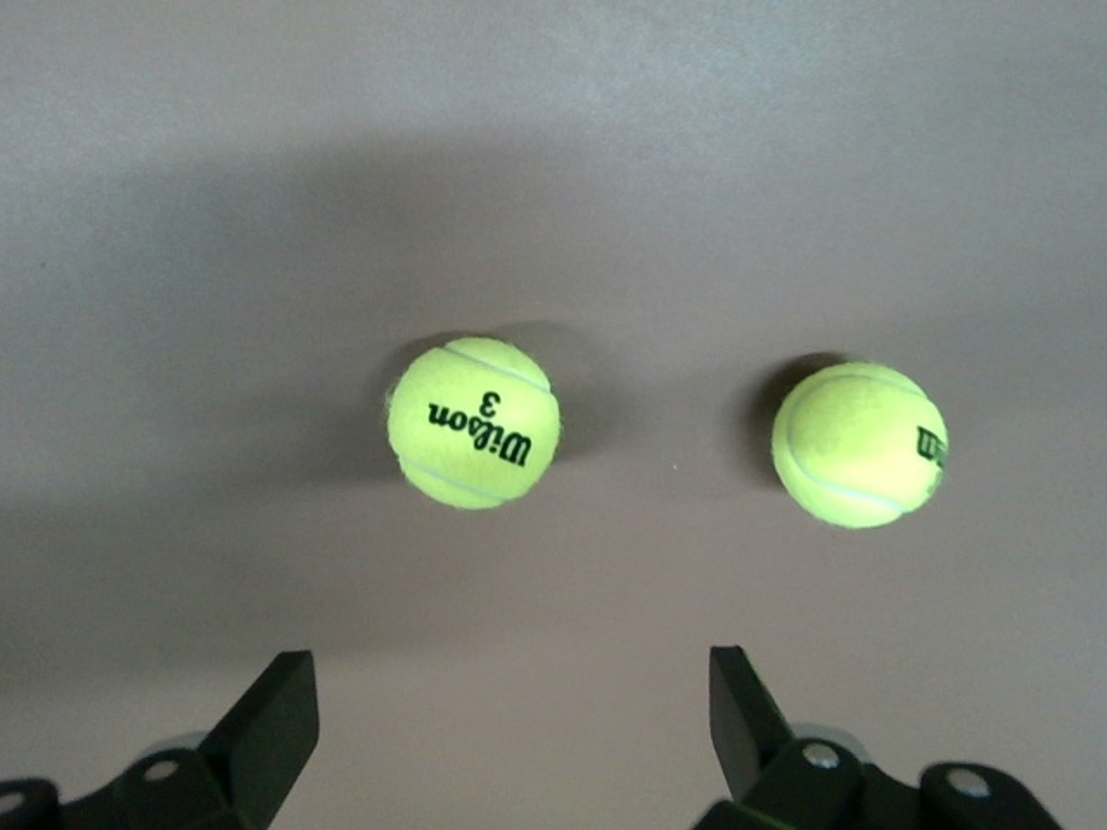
The true width of the yellow-green tennis ball seen at x=858, y=436 is 0.064 meters.
The camera's distance to the yellow-green tennis ball seen at x=858, y=436 comes out to 0.254 meters.
